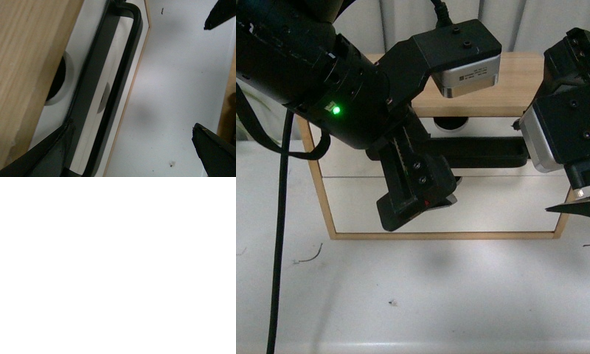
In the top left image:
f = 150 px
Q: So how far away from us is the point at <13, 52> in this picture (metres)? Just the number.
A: 0.086
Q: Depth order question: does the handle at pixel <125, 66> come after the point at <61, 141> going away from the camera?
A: Yep
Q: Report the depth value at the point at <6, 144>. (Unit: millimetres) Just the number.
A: 81
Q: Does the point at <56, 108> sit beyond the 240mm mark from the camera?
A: Nope
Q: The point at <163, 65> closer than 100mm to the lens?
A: Nope
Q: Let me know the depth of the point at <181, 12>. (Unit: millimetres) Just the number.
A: 293
